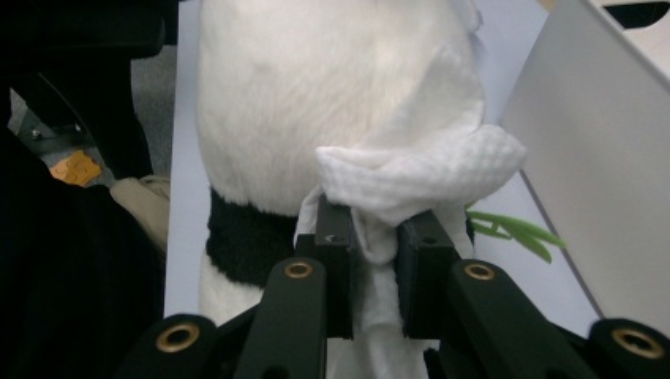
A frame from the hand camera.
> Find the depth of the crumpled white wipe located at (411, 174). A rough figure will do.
8 cm, roughly.
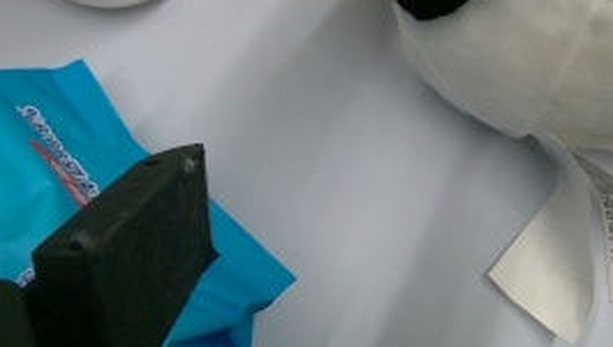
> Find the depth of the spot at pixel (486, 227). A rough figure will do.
18 cm, roughly.
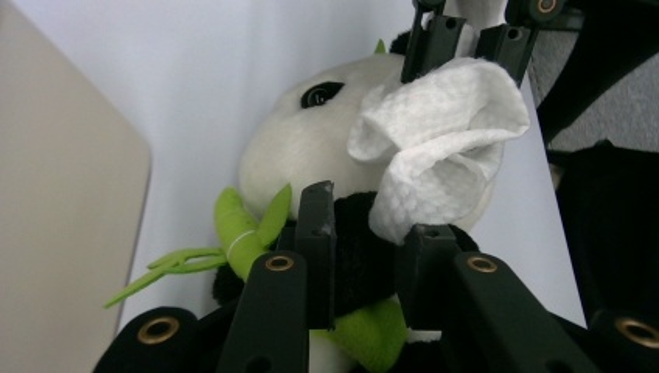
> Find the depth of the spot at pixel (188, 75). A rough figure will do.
28 cm, roughly.
